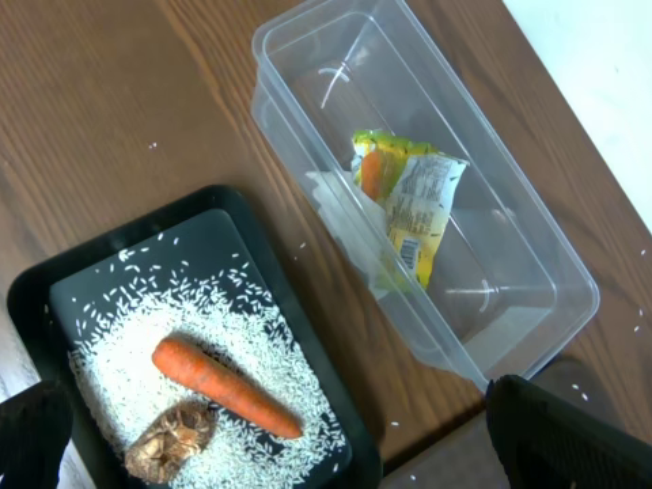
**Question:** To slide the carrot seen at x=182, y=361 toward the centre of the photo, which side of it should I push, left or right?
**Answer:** Left

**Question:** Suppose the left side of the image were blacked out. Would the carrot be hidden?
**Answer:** Yes

